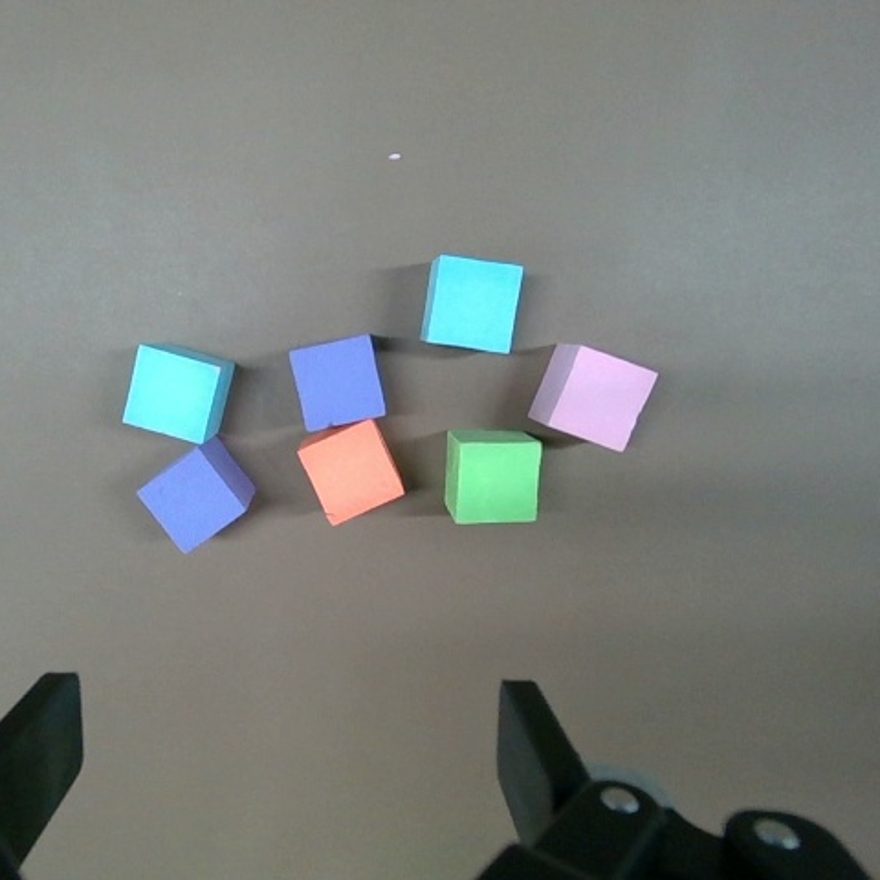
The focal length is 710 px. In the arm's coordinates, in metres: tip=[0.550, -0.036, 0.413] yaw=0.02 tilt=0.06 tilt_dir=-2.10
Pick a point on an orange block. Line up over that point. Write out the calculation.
Orange block: at (349, 462)
Going straight down, the gripper lands at: (336, 465)
Error right in the picture ≈ 0.009 m
Error up in the picture ≈ 0.002 m
Picture right, in the arm's axes = (cos(yaw), sin(yaw)) = (cos(0.02), sin(0.02)) = (1.000, 0.020)
Picture up, in the arm's axes = (-sin(yaw), cos(yaw)) = (-0.020, 1.000)
Move = error right × picture right + error up × picture up = 0.009 × (1.000, 0.020) + 0.002 × (-0.020, 1.000) = (0.009, 0.002) m
Target = tip + move = (0.550, -0.036) + (0.009, 0.002) = (0.559, -0.034) m
Distance to move = √(0.009² + 0.002²) = 0.009 m
Lined up to begin with (within 0.02 m)? 0.009 < 0.02, so yes
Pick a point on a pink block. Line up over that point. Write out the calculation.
Pink block: at (593, 395)
Going straight down, the gripper lands at: (336, 465)
Error right in the picture ≈ 0.185 m
Error up in the picture ≈ 0.048 m
Picture right, in the arm's axes = (cos(yaw), sin(yaw)) = (cos(0.02), sin(0.02)) = (1.000, 0.020)
Picture up, in the arm's axes = (-sin(yaw), cos(yaw)) = (-0.020, 1.000)
Move = error right × picture right + error up × picture up = 0.185 × (1.000, 0.020) + 0.048 × (-0.020, 1.000) = (0.184, 0.052) m
Target = tip + move = (0.550, -0.036) + (0.184, 0.052) = (0.734, 0.016) m
Distance to move = √(0.184² + 0.052²) = 0.191 m
Lined up to begin with (within 0.02 m)? 0.191 ≥ 0.02, so no
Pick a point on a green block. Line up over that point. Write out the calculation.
Green block: at (495, 466)
Going straight down, the gripper lands at: (336, 465)
Error right in the picture ≈ 0.116 m
Error up in the picture ≈ -0.003 m
Picture right, in the arm's axes = (cos(yaw), sin(yaw)) = (cos(0.02), sin(0.02)) = (1.000, 0.020)
Picture up, in the arm's axes = (-sin(yaw), cos(yaw)) = (-0.020, 1.000)
Move = error right × picture right + error up × picture up = 0.116 × (1.000, 0.020) + (-0.003) × (-0.020, 1.000) = (0.116, -0.001) m
Target = tip + move = (0.550, -0.036) + (0.116, -0.001) = (0.666, -0.037) m
Distance to move = √(0.116² + (-0.001)²) = 0.116 m
Lined up to begin with (within 0.02 m)? 0.116 ≥ 0.02, so no
